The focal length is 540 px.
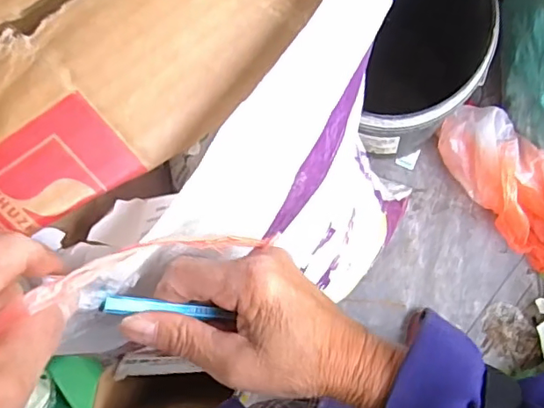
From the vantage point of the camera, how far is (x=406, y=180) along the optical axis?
1162 millimetres

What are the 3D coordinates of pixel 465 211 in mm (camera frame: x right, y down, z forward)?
(421, 14, 1129)

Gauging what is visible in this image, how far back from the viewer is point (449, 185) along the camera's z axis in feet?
3.648

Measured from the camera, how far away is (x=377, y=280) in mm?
1236

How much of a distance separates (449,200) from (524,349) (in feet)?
1.208

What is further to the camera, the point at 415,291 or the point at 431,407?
the point at 415,291

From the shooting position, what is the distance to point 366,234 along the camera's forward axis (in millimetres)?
1043

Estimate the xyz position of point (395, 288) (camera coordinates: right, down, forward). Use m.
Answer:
(0.287, 0.195, 1.204)

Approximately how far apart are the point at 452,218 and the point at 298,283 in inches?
37.68

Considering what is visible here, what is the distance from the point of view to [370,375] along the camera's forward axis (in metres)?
0.261

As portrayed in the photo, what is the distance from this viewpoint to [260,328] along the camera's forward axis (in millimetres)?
254

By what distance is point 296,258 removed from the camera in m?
1.034

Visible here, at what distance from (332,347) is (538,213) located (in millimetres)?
941

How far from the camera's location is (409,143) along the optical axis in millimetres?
1141

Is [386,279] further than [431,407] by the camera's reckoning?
Yes

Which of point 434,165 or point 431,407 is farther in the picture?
point 434,165

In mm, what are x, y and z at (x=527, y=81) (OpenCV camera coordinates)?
(489, -234, 1005)

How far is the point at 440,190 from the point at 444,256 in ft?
0.514

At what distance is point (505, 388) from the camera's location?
258mm

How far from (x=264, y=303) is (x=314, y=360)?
0.121ft

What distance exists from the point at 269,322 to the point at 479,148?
879 millimetres
